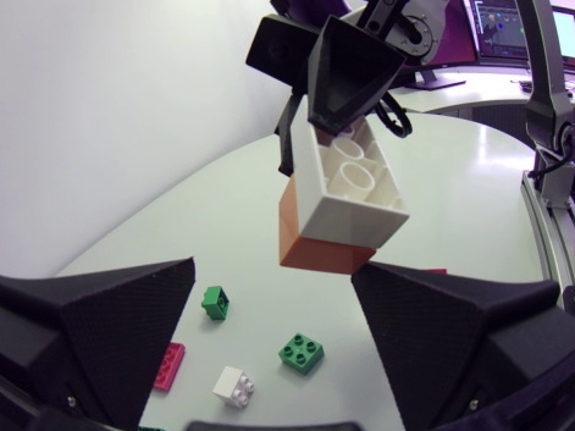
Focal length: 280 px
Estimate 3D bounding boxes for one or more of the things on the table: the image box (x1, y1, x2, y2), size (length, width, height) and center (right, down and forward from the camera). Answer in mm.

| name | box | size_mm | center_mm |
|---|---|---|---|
| green toy brick | [278, 333, 324, 375] | [33, 30, 23] | [16, 139, 250] |
| green toy brick | [201, 286, 230, 320] | [31, 23, 31] | [-86, 112, 329] |

